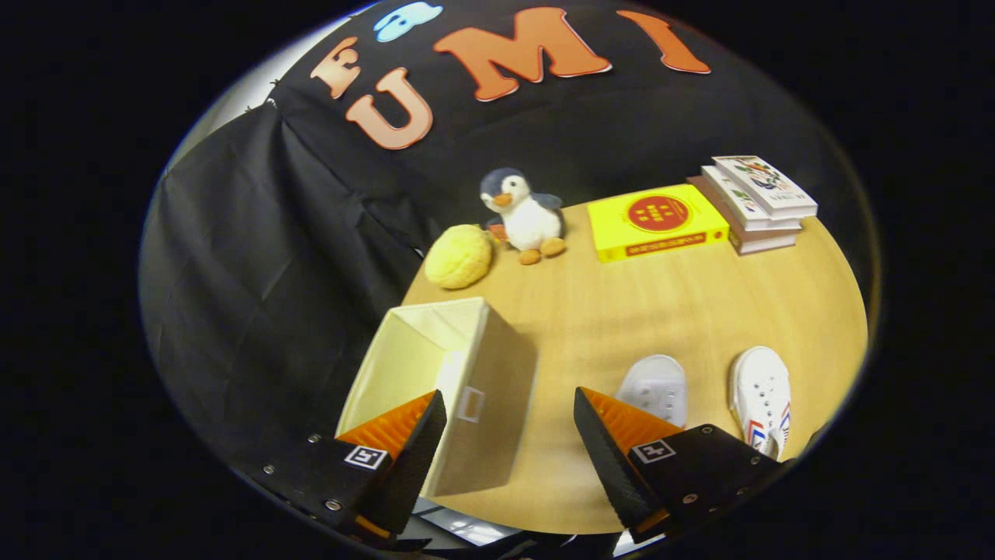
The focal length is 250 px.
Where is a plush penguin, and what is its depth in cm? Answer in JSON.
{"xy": [530, 215], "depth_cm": 48.2}
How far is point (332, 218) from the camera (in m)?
0.815
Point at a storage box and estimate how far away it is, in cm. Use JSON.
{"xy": [447, 347], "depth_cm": 45.6}
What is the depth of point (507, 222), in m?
0.510
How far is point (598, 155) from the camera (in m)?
0.550
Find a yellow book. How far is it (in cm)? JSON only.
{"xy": [654, 220], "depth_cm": 40.7}
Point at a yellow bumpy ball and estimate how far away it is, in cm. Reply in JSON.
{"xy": [457, 259], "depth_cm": 53.0}
